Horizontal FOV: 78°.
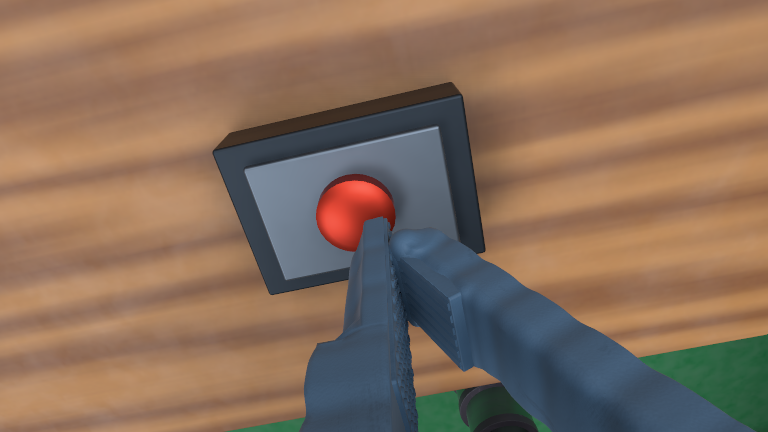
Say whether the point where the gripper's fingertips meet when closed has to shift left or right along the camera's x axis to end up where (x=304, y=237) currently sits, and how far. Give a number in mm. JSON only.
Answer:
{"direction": "left", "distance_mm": 52}

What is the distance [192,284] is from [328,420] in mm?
265

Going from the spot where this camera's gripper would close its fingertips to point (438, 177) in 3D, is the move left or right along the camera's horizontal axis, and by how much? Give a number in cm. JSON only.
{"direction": "right", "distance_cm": 2.5}

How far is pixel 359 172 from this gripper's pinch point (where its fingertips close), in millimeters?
73

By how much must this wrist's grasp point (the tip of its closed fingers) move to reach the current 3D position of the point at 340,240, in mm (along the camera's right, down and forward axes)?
(-30, -1, 61)

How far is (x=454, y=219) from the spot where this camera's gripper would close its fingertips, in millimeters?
82

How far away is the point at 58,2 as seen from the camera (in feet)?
0.85

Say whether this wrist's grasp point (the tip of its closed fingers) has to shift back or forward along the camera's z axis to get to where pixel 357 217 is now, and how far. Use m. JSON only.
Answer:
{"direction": "forward", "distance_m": 0.055}

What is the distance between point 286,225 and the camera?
275 mm

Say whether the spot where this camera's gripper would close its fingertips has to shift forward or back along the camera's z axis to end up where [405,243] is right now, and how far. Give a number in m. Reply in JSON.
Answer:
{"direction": "back", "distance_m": 0.034}

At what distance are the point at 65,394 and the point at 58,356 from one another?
4.1cm

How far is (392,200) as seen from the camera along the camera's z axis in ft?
0.86

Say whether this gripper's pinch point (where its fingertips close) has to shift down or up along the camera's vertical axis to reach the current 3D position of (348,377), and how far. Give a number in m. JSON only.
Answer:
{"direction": "down", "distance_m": 0.025}

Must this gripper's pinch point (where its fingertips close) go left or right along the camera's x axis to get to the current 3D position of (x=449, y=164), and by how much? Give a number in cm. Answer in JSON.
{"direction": "right", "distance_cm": 3.1}

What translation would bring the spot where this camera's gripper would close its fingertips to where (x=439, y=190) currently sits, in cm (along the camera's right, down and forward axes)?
(2.6, -2.9, 6.4)

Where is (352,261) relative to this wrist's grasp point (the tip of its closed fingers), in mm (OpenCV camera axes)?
(-18, 3, -14)

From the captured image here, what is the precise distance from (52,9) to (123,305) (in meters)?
0.20

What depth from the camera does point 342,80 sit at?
28.0 centimetres

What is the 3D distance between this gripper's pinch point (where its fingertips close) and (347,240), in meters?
0.07

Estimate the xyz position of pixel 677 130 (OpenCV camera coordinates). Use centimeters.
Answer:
(18.4, -5.4, 29.8)
